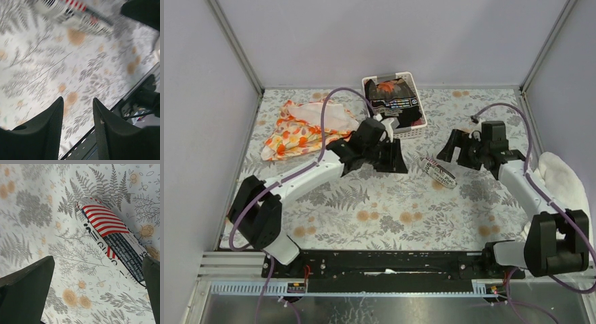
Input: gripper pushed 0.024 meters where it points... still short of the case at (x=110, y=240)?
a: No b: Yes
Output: b
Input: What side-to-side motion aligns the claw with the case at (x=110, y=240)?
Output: 0.016 meters to the right
